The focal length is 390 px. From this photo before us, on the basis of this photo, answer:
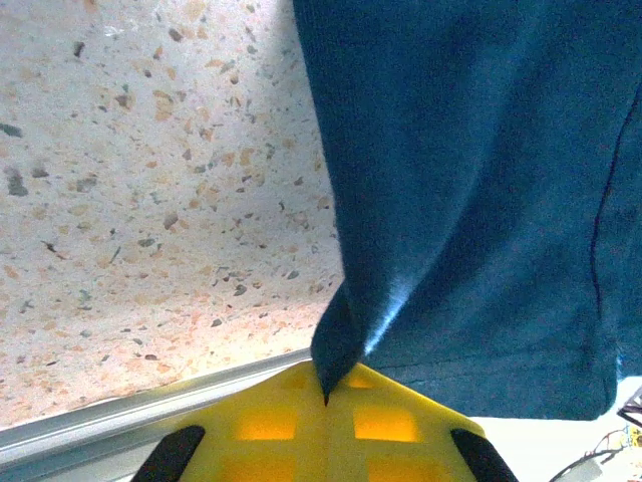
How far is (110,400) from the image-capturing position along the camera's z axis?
113 mm

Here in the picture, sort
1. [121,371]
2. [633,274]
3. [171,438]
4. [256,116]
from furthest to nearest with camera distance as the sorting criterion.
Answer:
[633,274] → [121,371] → [256,116] → [171,438]

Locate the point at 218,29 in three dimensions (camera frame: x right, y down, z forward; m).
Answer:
(-0.020, -0.041, 0.075)

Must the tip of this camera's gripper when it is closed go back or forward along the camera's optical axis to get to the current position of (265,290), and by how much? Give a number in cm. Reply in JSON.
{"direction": "forward", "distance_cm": 2.5}

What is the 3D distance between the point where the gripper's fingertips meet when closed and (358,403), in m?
0.023

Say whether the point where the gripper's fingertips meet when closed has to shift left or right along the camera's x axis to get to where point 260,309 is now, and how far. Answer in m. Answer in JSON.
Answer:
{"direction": "left", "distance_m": 0.020}

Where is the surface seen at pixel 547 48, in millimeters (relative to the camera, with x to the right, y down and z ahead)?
(66, -56, 112)

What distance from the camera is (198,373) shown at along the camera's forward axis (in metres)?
0.123

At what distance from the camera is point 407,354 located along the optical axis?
0.463 feet

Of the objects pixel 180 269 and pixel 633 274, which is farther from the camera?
pixel 633 274

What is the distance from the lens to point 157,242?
3.66 inches

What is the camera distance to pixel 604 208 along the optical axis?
0.516 feet

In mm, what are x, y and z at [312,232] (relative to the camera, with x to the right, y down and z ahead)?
(-2, -2, 114)

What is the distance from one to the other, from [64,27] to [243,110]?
0.034 meters

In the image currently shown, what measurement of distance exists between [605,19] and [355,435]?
0.136m

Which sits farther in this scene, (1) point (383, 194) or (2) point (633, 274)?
(2) point (633, 274)

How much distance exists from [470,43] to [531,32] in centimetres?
2.2

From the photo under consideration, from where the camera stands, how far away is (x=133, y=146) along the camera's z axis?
0.079m

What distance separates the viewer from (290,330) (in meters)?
0.133

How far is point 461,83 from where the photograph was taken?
0.102 meters

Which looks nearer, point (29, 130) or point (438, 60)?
point (29, 130)

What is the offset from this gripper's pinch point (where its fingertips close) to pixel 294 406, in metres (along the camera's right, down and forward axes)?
(-0.006, -0.004, -0.023)

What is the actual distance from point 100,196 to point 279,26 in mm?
51

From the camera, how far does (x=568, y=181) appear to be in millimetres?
143

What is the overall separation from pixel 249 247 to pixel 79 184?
0.043 meters

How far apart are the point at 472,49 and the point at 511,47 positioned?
0.54 inches

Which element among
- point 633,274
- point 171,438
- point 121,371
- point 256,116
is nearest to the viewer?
point 171,438
